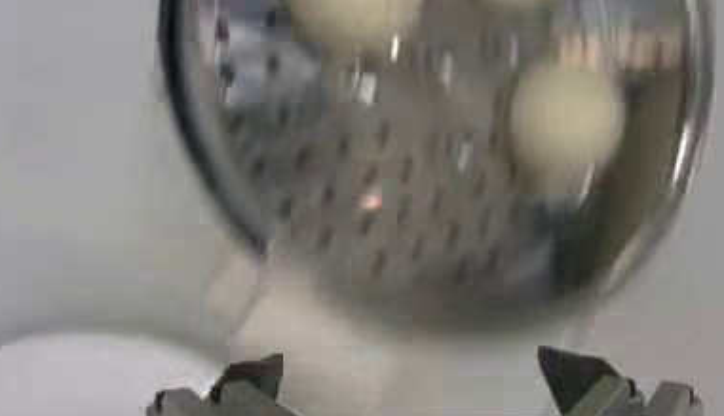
The estimated depth of point (234, 16) from the camera is 12.4 in.
Ranking point (373, 223) and point (143, 164) by depth, the farther comes out as point (143, 164).
The direct distance between point (306, 405) and point (143, 164) works out to 9.0 in.
The distance from the camera to point (306, 405) is 11.6 in.
The distance separating point (234, 16) and point (662, 226) is roughly 10.1 in.
Point (181, 198) lies at a distance from point (373, 223) of about 6.6 in.
The distance between the camera and point (662, 226) comes out to 13.6 in.
Point (94, 137) has a depth from the camera of 16.8 in.
